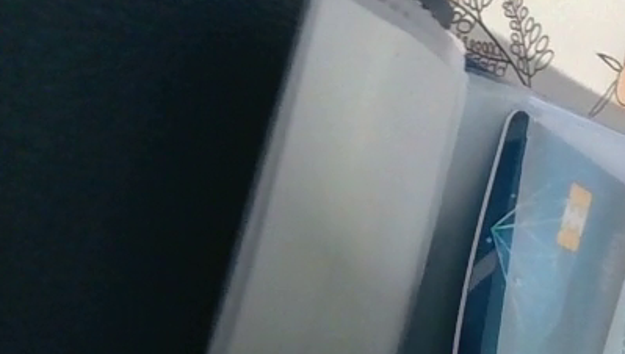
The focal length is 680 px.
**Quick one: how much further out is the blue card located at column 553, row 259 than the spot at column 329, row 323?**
Around 2.7 cm.

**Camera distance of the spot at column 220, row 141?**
Around 8.1 cm.

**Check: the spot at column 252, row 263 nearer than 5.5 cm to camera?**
Nope.

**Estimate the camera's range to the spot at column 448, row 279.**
Around 10.7 cm.

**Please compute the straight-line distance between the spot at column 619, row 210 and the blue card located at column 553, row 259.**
Around 2.4 cm.

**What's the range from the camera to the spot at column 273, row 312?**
Around 9.1 cm.

